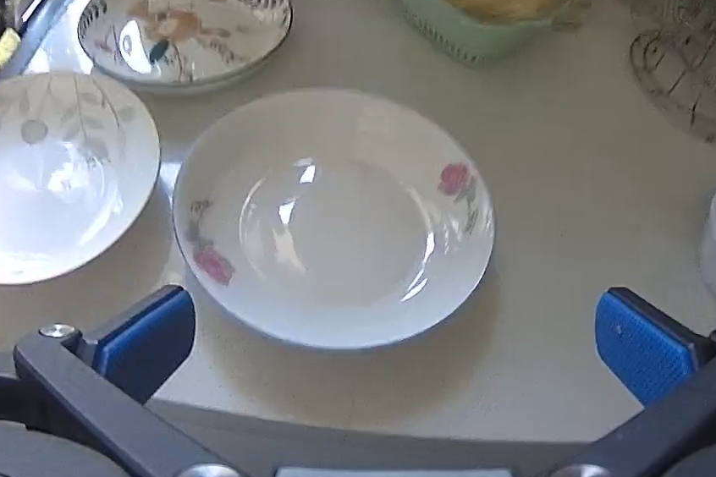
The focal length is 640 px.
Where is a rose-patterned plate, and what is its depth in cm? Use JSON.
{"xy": [335, 214], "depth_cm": 42.7}
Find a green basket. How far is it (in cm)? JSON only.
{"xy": [479, 1], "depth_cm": 53.4}
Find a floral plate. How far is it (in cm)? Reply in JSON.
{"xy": [184, 26], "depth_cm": 53.2}
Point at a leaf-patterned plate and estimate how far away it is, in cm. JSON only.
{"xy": [35, 176], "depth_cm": 40.6}
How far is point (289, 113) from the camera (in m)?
0.449
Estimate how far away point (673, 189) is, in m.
0.502
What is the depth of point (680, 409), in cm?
7.3
